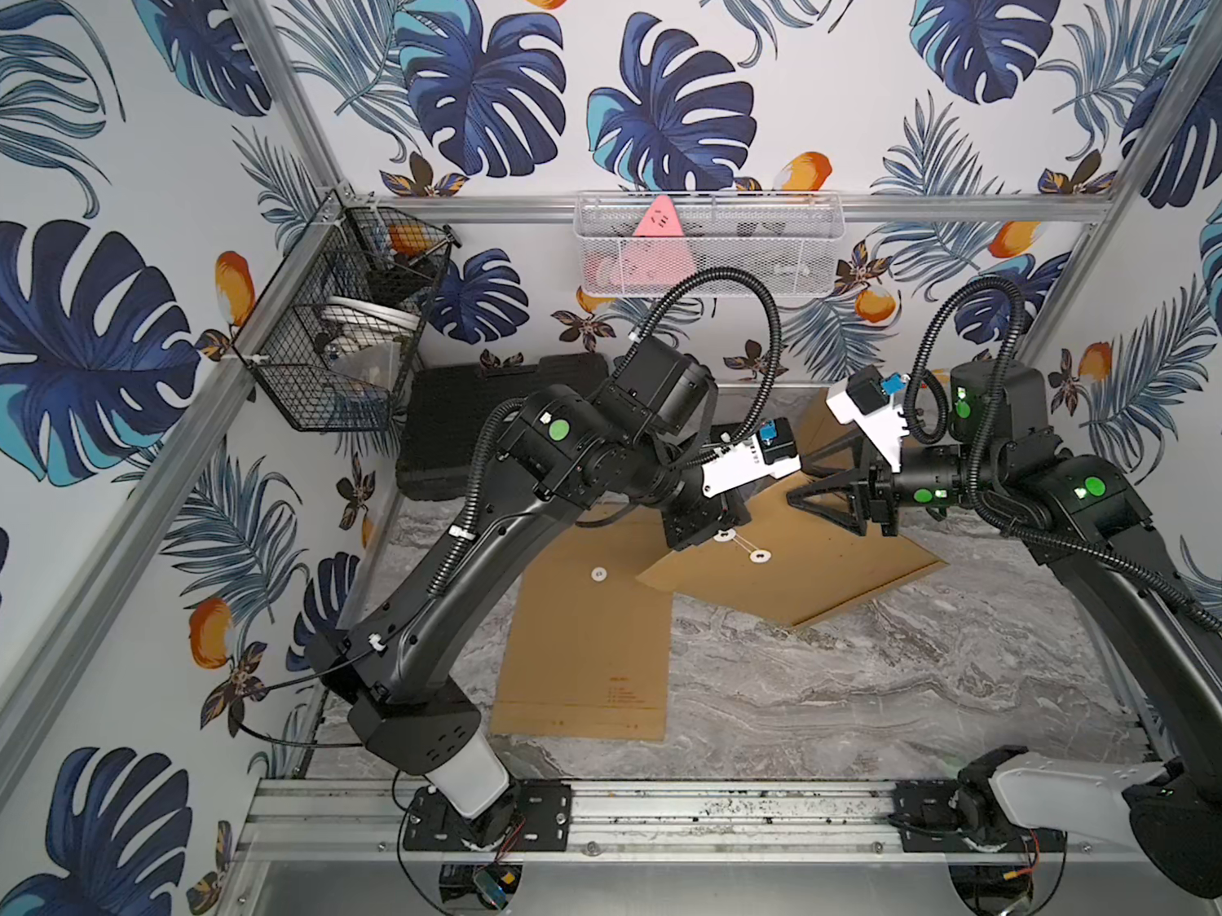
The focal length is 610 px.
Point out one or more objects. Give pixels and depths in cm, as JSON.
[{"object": "black wire basket", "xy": [323, 351], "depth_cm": 85.8}, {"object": "aluminium base rail", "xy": [659, 819], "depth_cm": 77.3}]
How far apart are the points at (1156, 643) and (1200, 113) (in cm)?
79.2
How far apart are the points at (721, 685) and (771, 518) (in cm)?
35.7
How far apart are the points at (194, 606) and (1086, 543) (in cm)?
87.5
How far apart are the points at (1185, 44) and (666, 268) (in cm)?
73.4
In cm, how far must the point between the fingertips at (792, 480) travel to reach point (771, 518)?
4.7
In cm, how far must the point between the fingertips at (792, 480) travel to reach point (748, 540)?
9.0
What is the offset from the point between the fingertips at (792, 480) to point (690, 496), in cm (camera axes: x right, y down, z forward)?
-10.5, 1.1, -8.0
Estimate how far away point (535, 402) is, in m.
0.439
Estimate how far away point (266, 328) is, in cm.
75.6
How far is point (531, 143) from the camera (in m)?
0.889
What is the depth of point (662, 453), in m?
0.515
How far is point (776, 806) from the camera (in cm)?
77.2
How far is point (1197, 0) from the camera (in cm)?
75.6
